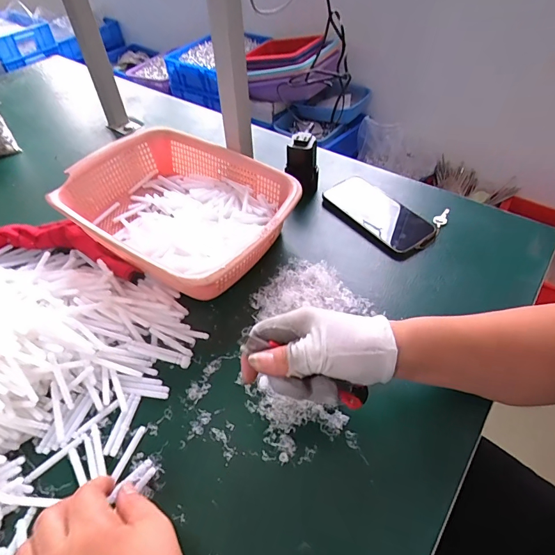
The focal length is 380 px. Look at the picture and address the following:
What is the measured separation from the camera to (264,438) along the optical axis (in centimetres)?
36.1

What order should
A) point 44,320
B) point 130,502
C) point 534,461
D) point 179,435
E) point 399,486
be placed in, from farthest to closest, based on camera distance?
point 534,461 → point 44,320 → point 179,435 → point 399,486 → point 130,502

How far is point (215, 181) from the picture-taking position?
57.5 cm

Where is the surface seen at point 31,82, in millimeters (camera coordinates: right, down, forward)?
(-575, -456, 897)

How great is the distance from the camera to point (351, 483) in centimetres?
33.2

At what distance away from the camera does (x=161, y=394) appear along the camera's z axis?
1.283 ft

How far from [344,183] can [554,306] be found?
0.329 metres

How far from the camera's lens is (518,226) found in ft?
1.724

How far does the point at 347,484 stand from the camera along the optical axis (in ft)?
1.088

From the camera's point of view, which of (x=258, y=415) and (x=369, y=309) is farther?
(x=369, y=309)

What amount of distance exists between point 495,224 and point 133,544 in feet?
1.791

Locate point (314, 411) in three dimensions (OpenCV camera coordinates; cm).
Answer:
(3.6, 12.9, 37.2)

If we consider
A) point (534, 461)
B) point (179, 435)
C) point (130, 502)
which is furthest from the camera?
point (534, 461)

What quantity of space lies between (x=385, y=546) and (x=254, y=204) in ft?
1.337

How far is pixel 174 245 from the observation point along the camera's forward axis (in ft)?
1.555

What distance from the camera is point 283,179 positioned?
51.0cm

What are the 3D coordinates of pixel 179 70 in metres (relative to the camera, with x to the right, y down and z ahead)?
(-0.383, -0.806, 1.500)

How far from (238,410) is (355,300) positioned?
0.182m

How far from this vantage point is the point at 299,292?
45.2 cm

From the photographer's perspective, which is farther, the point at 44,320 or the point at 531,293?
the point at 531,293

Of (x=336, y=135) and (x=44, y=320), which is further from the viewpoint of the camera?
(x=336, y=135)

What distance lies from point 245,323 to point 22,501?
255mm

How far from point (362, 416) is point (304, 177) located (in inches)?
14.17
